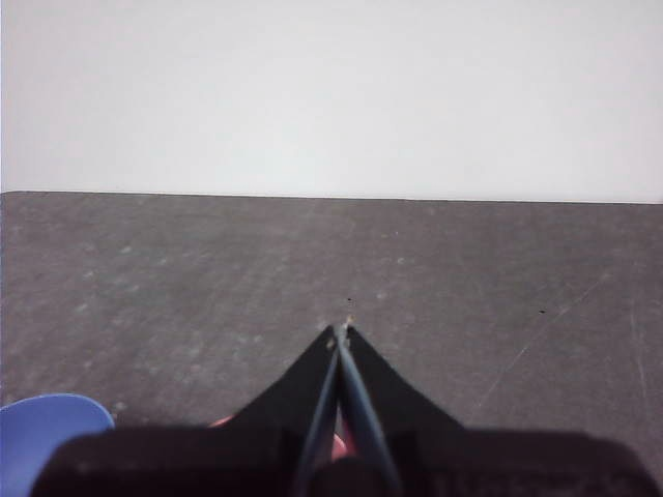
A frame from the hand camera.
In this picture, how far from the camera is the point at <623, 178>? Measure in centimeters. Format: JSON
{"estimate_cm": 73.3}
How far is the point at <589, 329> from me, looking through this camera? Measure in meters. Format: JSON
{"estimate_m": 0.504}
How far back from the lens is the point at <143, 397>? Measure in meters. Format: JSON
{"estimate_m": 0.464}
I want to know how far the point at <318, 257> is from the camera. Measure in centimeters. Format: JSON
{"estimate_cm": 66.3}
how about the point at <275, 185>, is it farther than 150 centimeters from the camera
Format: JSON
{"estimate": false}
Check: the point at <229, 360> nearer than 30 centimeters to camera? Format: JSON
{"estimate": false}
